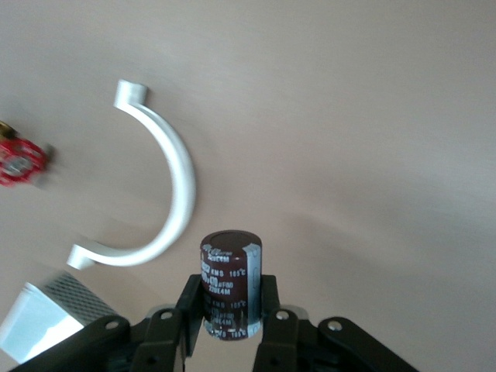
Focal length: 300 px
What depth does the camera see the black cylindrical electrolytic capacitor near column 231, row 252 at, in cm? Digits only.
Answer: 13.6
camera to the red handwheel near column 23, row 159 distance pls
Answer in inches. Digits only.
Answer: 11.4
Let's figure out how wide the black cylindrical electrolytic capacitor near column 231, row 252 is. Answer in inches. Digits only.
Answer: 1.1
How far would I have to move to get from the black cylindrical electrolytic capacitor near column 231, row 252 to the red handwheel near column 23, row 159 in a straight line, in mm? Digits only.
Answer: 269
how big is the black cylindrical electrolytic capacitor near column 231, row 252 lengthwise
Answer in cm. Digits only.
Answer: 5.2
